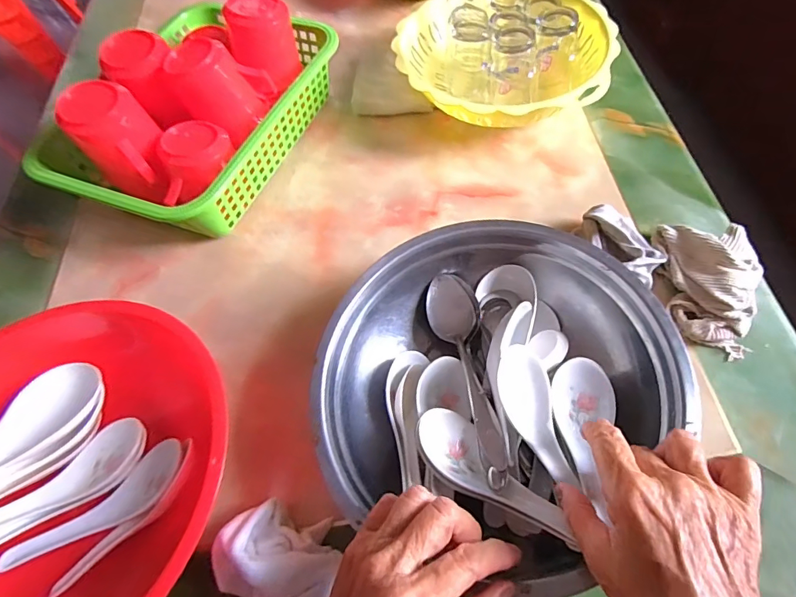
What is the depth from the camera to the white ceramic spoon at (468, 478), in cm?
30.0
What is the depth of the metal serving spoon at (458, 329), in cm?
35.0
